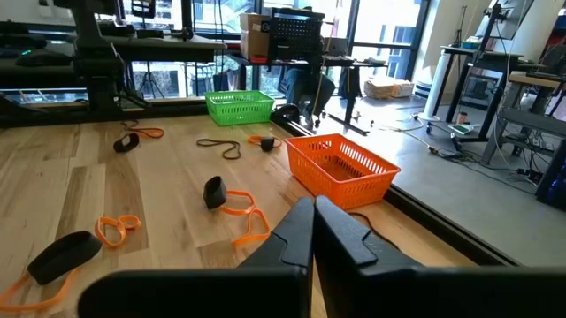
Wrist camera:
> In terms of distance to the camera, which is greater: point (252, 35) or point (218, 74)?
Point (218, 74)
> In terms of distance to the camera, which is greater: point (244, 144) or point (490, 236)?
Point (490, 236)
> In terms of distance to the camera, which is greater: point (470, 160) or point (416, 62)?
Point (416, 62)
